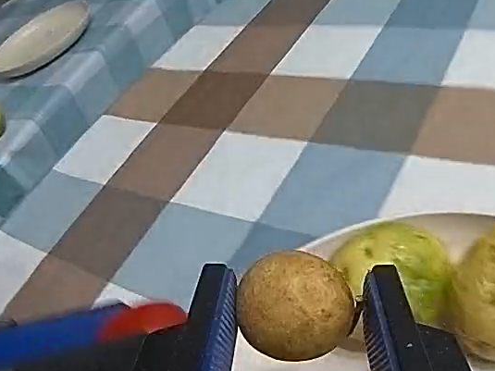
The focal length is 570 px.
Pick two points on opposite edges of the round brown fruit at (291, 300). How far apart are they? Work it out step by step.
True span ≈ 2.7 cm
Opposite edges: (270, 253), (317, 358)
Span in the image = √((317 − 270)² + (358 − 253)²) = 115 px
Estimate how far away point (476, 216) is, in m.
0.23
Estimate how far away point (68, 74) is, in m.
0.76
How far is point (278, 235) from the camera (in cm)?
29.9
